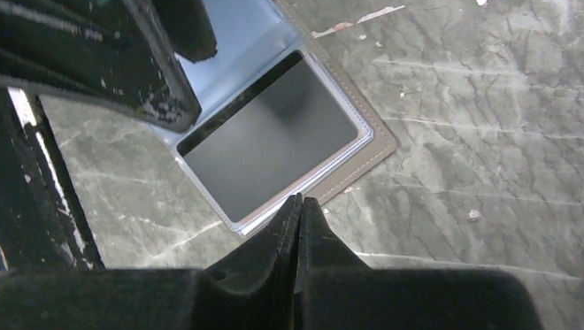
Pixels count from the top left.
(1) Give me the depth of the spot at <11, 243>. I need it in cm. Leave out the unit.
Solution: 26
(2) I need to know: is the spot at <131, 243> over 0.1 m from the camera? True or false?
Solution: true
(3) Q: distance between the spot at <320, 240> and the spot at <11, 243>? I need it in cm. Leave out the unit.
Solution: 25
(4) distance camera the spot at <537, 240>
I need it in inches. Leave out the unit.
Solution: 8
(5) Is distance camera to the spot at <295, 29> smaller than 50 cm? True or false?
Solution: true
